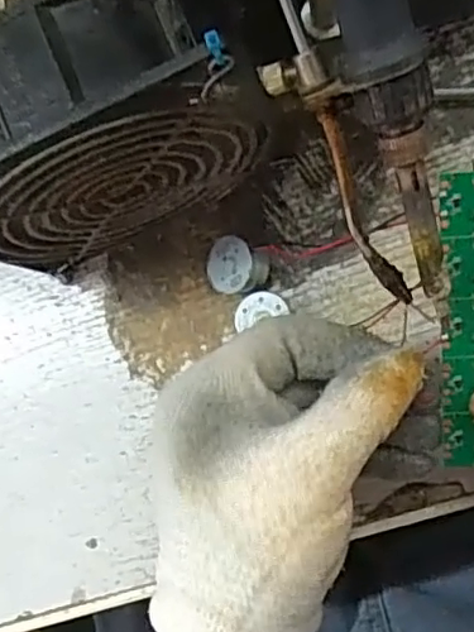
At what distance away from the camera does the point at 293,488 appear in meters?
0.211

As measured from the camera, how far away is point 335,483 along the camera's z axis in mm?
211

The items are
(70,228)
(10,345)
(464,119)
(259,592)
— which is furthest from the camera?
(10,345)

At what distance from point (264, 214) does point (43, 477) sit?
0.155m

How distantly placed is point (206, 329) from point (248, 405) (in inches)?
3.51

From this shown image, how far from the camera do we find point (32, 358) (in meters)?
0.334

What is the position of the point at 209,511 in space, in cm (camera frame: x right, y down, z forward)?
(-0.9, 6.1, 21.8)

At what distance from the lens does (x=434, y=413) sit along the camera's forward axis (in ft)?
0.802

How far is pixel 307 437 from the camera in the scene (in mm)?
215

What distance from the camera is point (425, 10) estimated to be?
30.8 centimetres

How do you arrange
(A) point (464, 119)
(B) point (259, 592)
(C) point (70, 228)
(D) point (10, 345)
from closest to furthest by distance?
1. (B) point (259, 592)
2. (C) point (70, 228)
3. (A) point (464, 119)
4. (D) point (10, 345)

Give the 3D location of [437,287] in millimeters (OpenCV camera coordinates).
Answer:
(61, -8, 218)

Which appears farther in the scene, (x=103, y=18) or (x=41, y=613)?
(x=41, y=613)

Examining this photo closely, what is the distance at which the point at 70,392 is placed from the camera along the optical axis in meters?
0.329

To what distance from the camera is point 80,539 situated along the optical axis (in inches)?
12.65

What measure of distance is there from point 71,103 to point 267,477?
122 mm

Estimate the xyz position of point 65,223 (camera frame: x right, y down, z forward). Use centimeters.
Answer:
(-6.4, -3.4, 27.2)

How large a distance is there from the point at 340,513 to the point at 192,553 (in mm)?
48

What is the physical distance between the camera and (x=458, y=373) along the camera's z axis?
0.240 m

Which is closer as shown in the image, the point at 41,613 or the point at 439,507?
the point at 439,507

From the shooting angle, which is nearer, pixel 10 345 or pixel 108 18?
pixel 108 18

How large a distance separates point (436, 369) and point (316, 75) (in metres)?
0.104
